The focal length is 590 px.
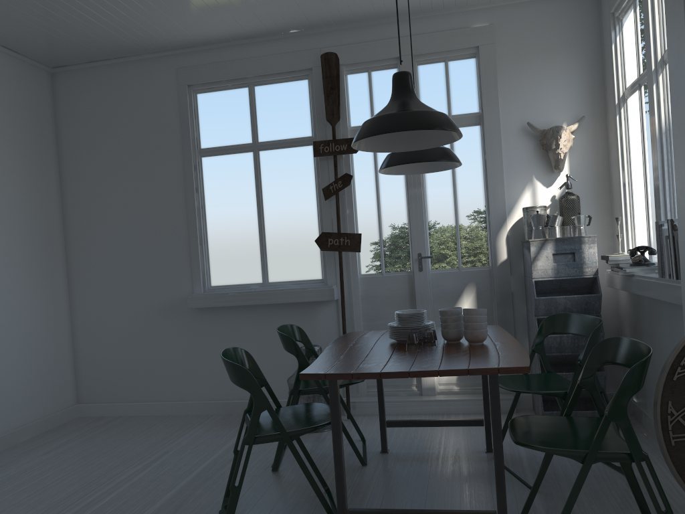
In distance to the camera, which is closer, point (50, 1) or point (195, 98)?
point (50, 1)

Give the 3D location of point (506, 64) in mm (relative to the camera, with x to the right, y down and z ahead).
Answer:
(1472, -1828, 5339)

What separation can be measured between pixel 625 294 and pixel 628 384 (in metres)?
2.77

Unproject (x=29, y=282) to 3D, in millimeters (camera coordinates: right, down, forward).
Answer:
(-3018, 138, 5711)

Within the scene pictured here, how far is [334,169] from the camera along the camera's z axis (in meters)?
5.54

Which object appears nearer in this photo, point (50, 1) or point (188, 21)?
point (50, 1)

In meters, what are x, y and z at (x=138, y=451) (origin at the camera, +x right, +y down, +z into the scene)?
(-1.69, 1.52, 4.91)

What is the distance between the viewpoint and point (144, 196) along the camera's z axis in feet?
19.9

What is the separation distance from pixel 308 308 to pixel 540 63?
3.10m

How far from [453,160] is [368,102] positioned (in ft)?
5.17

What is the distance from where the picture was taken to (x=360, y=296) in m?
5.71

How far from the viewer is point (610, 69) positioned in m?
4.98

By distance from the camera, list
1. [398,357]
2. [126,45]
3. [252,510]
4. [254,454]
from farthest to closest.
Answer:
1. [126,45]
2. [254,454]
3. [252,510]
4. [398,357]

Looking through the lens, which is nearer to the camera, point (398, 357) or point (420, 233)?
point (398, 357)

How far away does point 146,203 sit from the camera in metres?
6.07

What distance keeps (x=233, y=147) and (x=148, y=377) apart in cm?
251

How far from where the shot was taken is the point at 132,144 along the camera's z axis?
19.9 ft

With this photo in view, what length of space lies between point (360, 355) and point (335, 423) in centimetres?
57

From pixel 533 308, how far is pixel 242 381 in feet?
8.75

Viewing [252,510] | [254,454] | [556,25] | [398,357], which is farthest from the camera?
[556,25]

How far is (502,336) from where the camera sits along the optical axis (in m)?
3.72

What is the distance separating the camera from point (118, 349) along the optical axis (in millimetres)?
6177

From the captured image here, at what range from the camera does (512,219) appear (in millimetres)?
5370
